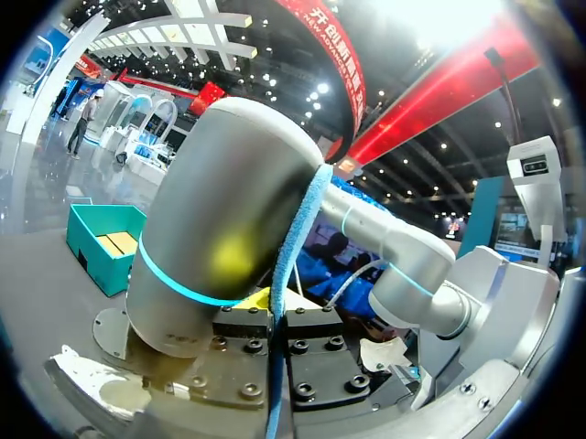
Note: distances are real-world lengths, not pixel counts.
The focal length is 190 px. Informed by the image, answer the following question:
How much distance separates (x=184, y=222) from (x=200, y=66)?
8059 mm

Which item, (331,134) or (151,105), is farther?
(331,134)

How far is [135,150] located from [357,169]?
7283mm

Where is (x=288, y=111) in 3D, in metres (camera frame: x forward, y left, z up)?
(5.932, -0.082, 3.698)

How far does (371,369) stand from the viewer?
4.169 feet

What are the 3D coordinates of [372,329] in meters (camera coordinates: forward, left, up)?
(2.741, -1.494, -1.936)

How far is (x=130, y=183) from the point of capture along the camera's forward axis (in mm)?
3404

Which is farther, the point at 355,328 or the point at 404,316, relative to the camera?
the point at 355,328

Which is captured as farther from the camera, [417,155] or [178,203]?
[417,155]

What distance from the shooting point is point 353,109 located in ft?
13.559

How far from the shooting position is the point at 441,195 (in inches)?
218.57

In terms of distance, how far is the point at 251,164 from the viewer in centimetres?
9.0

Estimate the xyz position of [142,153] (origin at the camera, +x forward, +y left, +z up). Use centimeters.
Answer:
(438.6, 431.7, 197.0)

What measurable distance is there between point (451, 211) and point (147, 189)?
10.099m

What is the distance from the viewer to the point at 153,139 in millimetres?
4670

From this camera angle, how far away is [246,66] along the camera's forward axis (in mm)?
4571

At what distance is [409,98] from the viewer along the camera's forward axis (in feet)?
10.536

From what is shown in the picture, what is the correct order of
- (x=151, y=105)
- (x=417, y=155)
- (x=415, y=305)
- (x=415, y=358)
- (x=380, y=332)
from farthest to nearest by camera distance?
(x=417, y=155) → (x=151, y=105) → (x=380, y=332) → (x=415, y=358) → (x=415, y=305)

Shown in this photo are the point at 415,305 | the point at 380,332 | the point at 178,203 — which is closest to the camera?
the point at 178,203

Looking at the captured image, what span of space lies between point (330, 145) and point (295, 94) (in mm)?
2169

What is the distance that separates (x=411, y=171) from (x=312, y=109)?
406.4 centimetres

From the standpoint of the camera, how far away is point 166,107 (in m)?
4.453

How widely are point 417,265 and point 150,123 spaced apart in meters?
7.020
